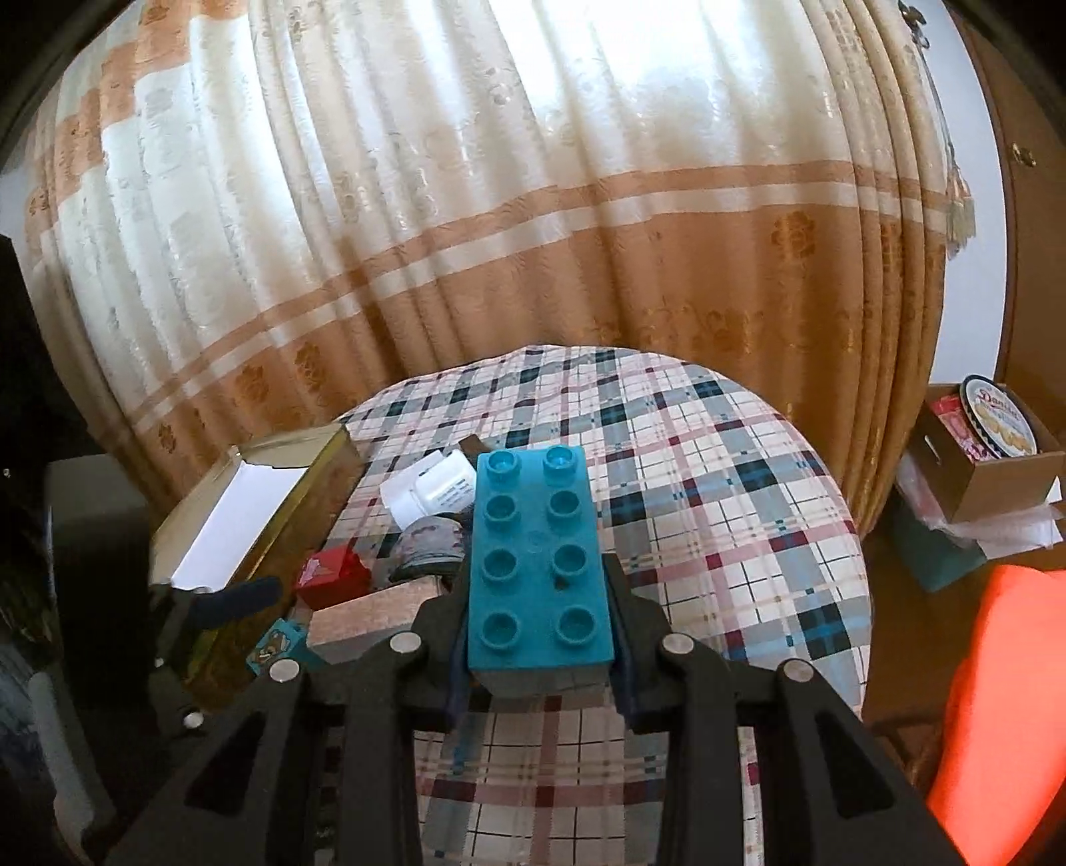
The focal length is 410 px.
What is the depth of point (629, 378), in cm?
35.8
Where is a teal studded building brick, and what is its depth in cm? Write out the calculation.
Position in the image: (539, 567)
Endpoints: (469, 578), (603, 562)
Size in the image = √((603 - 469)² + (578 - 562)²) = 135 px
Actual size ≈ 3.1 cm
Depth = focal length × actual size / size in the image = 410 × 3.1 / 135 = 9.4 cm
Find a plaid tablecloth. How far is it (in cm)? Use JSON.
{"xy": [733, 505], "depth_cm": 21.1}
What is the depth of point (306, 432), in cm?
37.7
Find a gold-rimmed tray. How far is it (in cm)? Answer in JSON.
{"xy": [312, 505], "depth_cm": 29.4}
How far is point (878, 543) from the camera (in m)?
0.643
